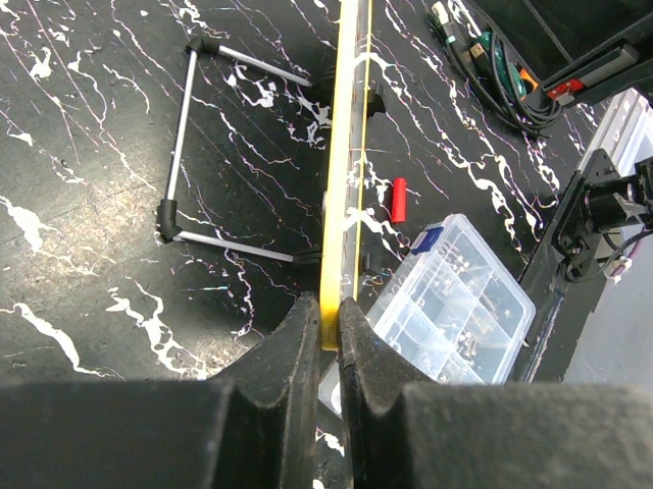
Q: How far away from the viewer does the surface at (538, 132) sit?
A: 53.1 cm
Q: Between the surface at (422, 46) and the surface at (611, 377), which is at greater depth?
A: The surface at (611, 377)
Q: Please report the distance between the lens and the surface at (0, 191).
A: 25.4 cm
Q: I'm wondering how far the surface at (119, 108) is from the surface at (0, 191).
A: 8.8 cm
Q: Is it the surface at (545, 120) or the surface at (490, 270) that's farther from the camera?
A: The surface at (545, 120)
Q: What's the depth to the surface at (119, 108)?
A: 29.5 cm
